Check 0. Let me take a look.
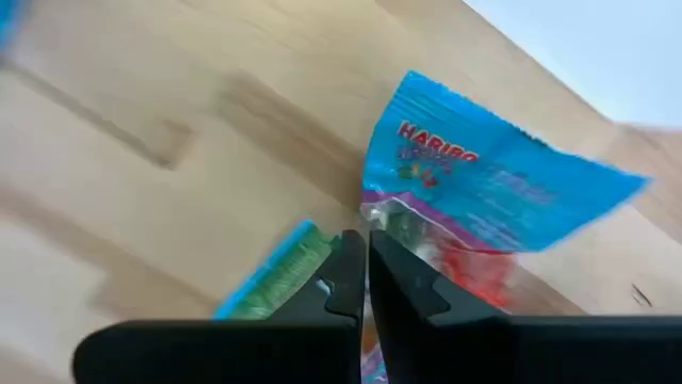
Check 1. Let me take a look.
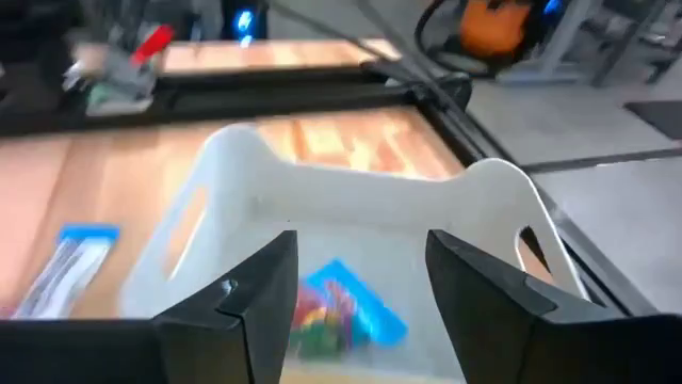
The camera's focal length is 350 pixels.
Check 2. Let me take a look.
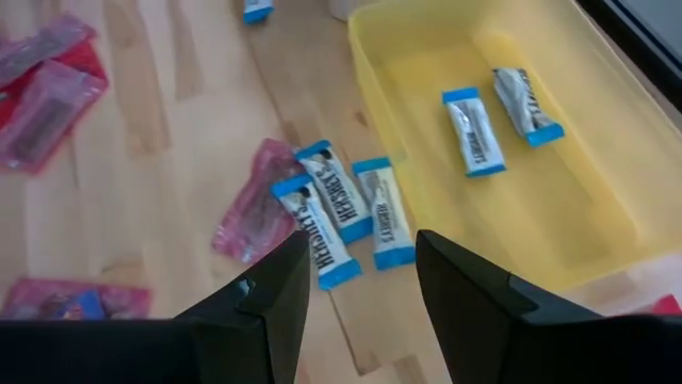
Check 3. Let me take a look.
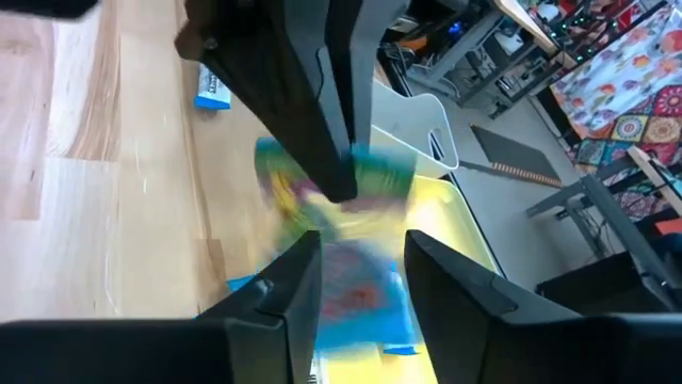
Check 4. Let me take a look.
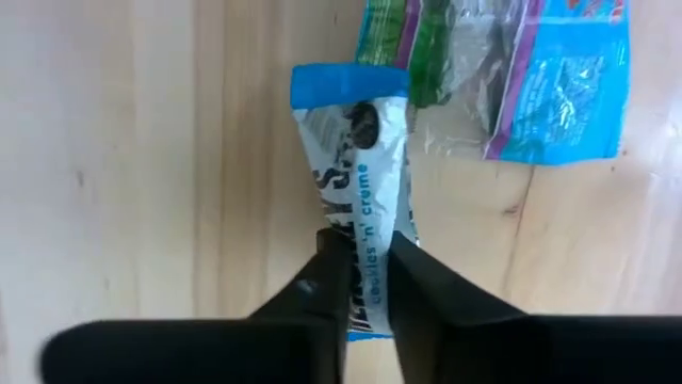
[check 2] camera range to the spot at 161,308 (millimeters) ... 265
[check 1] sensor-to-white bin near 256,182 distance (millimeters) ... 231
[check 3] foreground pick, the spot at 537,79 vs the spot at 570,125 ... spot at 537,79
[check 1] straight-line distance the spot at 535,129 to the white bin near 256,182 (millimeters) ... 2140
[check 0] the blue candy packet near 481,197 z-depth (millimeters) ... 115
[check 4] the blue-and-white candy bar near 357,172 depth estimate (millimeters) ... 85
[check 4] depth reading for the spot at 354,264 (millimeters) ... 90
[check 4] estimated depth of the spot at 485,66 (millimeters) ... 99
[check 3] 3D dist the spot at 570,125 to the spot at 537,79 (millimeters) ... 1115
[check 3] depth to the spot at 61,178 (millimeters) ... 228
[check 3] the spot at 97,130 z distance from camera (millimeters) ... 260
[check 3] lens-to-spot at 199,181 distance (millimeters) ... 286
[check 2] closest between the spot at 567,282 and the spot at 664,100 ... spot at 567,282
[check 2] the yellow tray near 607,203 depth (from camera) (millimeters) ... 286
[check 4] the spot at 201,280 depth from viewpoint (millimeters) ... 121
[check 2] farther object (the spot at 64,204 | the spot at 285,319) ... spot at 64,204
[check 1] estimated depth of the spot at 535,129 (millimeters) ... 1980
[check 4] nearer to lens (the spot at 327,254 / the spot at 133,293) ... spot at 327,254
